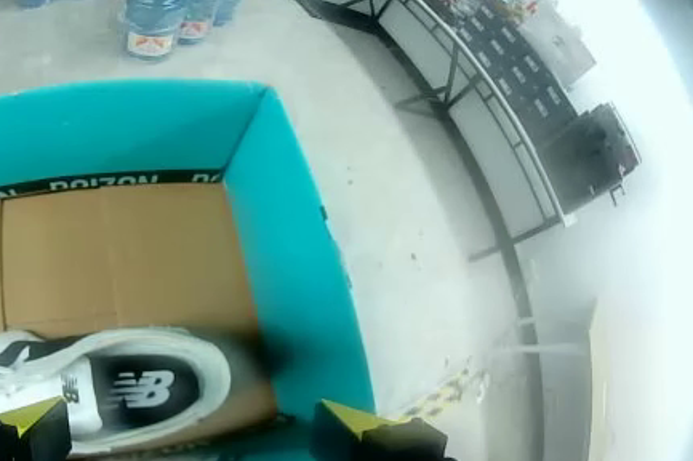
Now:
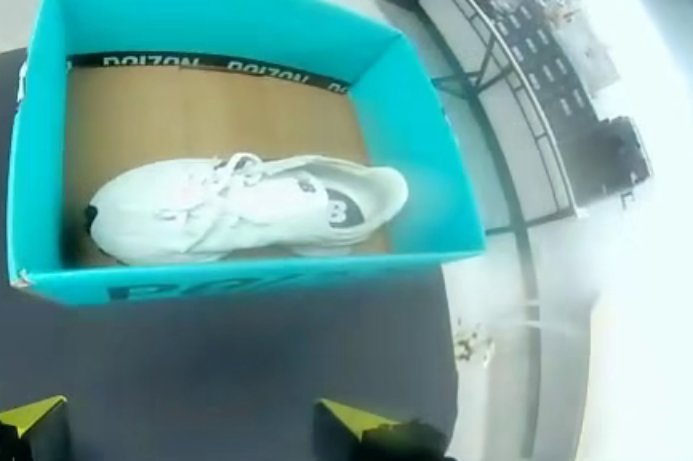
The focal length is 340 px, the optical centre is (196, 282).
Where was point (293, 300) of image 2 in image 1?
out of view
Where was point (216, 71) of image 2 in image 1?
[42, 195]
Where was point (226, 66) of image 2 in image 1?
[49, 188]
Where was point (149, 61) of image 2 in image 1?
out of view
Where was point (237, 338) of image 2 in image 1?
out of view
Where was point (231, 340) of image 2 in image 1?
out of view
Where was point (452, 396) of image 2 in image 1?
out of view
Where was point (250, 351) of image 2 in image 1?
out of view
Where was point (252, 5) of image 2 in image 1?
[27, 120]
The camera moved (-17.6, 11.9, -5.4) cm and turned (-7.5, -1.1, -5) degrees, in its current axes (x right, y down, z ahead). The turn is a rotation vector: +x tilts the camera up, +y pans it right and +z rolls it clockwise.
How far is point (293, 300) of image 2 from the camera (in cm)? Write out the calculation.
In image 1: out of view, so can't triangulate
Depth ≈ 35.9 cm
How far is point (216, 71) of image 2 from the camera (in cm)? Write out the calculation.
In image 1: (42, 195)
Lens distortion: too large to triangulate
Depth ≈ 37.3 cm
